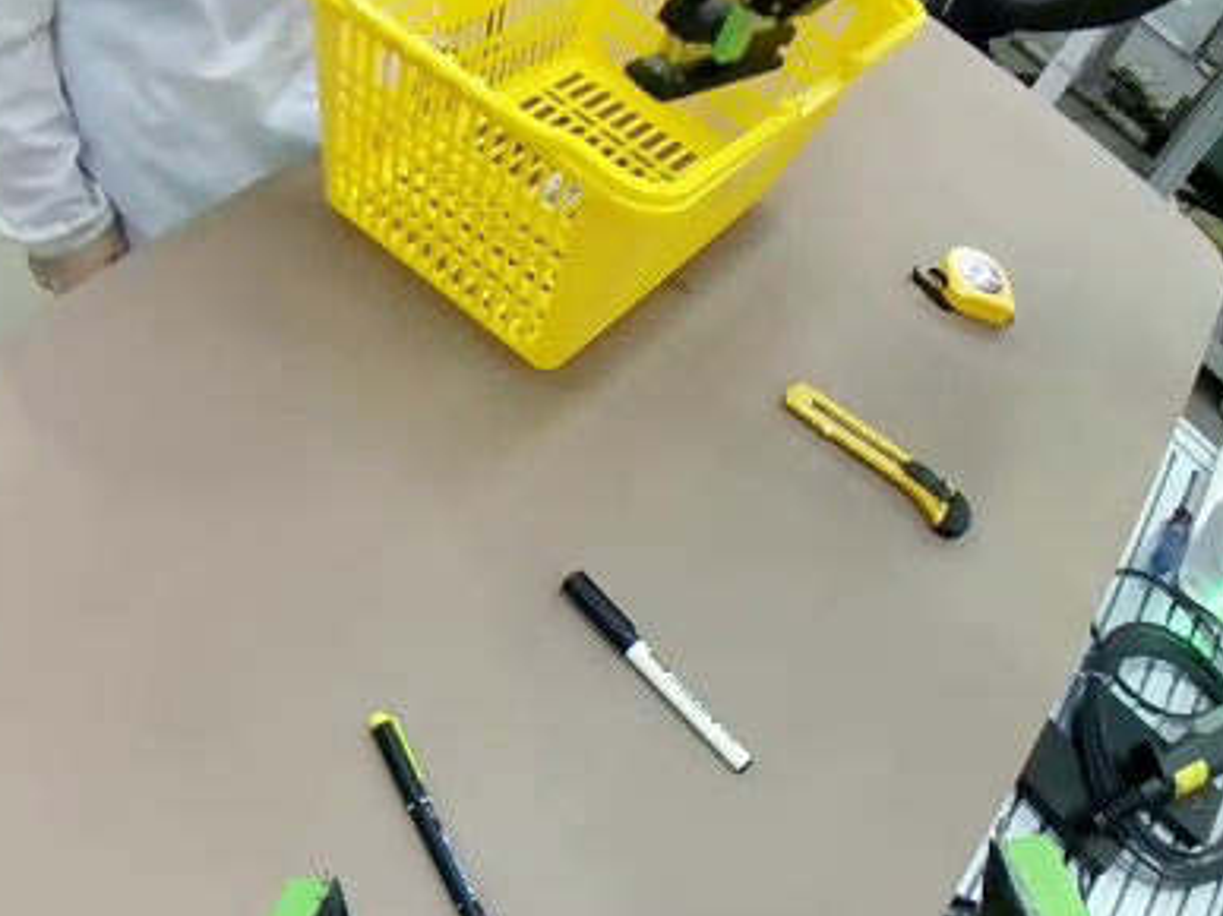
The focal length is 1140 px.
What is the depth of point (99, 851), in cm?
47.3
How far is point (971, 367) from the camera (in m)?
0.807
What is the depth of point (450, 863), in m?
0.513
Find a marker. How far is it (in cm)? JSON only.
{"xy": [589, 598], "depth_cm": 60.3}
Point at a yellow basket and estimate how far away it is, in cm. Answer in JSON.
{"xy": [497, 150], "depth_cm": 54.2}
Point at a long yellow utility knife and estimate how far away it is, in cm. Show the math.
Pixel: (946, 513)
Edge pixels: (795, 386), (968, 529)
Size in pixels = sqrt((968 - 795)^2 + (529 - 386)^2) = 224 px
Actual size ≈ 14.6 cm
Distance = focal length * actual size / size in pixels = 1140 * 14.6 / 224 = 74.3 cm
